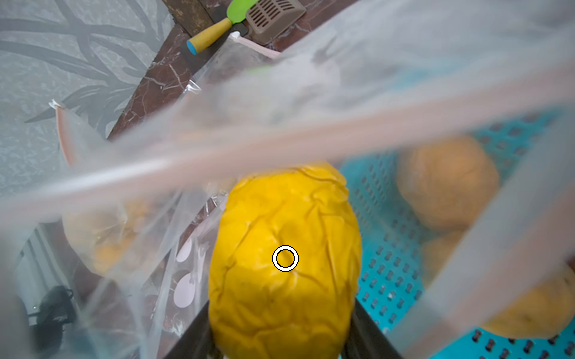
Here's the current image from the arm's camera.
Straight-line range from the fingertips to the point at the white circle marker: 1.7 in.
